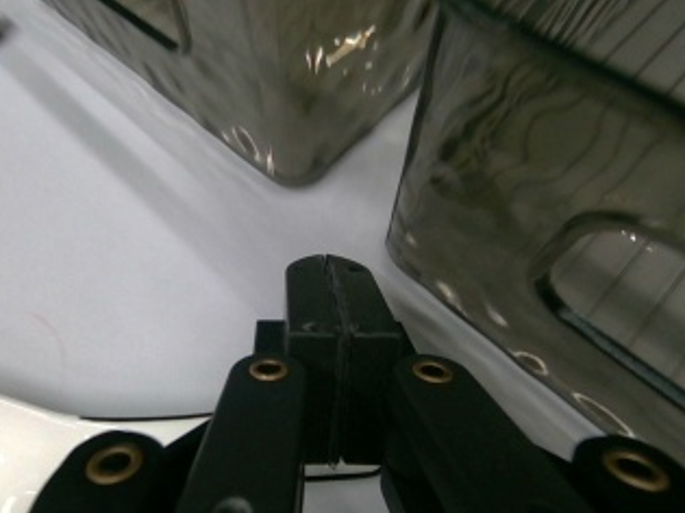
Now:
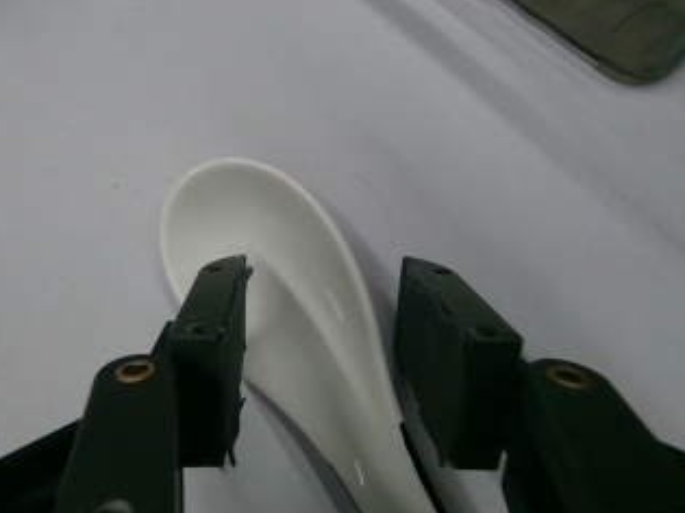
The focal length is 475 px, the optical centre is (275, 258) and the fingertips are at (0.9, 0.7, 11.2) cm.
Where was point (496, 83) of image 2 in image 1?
[177, 200]
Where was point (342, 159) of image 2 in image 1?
[26, 302]
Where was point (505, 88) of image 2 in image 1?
[185, 204]
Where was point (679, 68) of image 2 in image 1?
[332, 168]
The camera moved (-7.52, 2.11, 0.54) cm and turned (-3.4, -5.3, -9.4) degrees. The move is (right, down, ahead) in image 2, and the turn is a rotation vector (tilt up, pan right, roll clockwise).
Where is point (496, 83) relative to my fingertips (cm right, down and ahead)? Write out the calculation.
In image 1: (177, 200)
Lens distortion: small
Without the rotation = (177, 200) rotated by (3.4, 5.3, 9.4) degrees = (234, 161)
Parallax in x = 234 - 496 = -262 px
Pixels from centre = 234 - 275 = -41 px
Depth = (focal length * move right - pixels from centre * move ahead) / parallax = (475 * (-7.52) - (-41) * 0.54) / (-262) = (-3572 - (-22.14)) / (-262) = -3549.86 / (-262) = 13.5 cm
Right of the camera = (x - centre x) * depth / focal length = (496 - 275) * 13.5 / 475 = 6.3 cm
Down from the camera = (y - centre y) * depth / focal length = (83 - 258) * 13.5 / 475 = -5.0 cm
From the fingertips = (right, down, depth) - fingertips = (6.3, -5.0, 13.5) - (0.9, 0.7, 11.2) = (5.4, -5.7, 2.3) cm
Is that point where the fingertips would close? no
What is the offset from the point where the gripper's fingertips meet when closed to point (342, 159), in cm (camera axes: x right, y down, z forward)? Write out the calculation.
In image 1: (26, 302)
Lens distortion: small
Without the rotation = (26, 302) rotated by (3.4, 5.3, 9.4) degrees = (78, 237)
Parallax in x = 78 - 342 = -264 px
Pixels from centre = 78 - 275 = -197 px
Depth = (focal length * move right - pixels from centre * move ahead) / parallax = (475 * (-7.52) - (-197) * 0.54) / (-264) = (-3572 - (-106.38)) / (-264) = -3465.62 / (-264) = 13.1 cm
Right of the camera = (x - centre x) * depth / focal length = (342 - 275) * 13.1 / 475 = 1.8 cm
Down from the camera = (y - centre y) * depth / focal length = (159 - 258) * 13.1 / 475 = -2.7 cm
From the fingertips = (right, down, depth) - fingertips = (1.8, -2.7, 13.1) - (0.9, 0.7, 11.2) = (0.9, -3.4, 1.9) cm
Is that point where the fingertips would close? no
